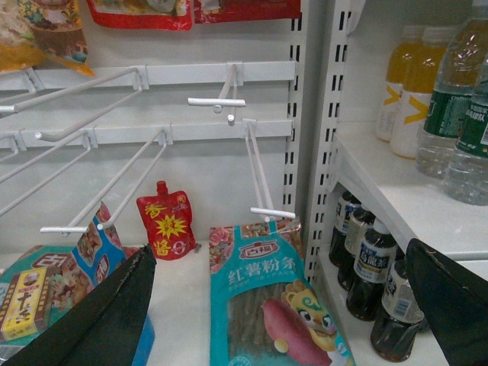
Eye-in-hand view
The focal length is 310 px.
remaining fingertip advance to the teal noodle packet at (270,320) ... 21.5 centimeters.
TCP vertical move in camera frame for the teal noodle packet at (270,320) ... Down.
